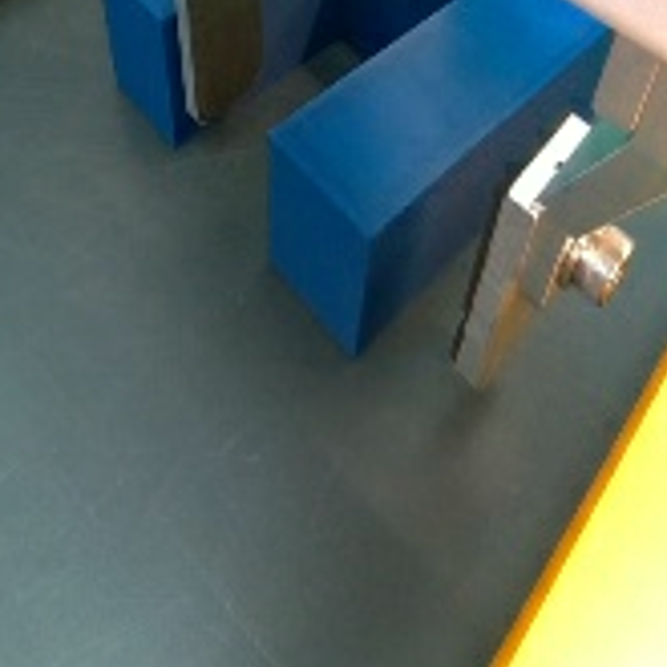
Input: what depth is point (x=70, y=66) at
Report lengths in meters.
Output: 0.184 metres
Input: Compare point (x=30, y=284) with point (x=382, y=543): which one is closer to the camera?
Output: Point (x=382, y=543)
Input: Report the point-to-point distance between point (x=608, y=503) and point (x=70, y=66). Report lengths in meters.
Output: 0.169 metres
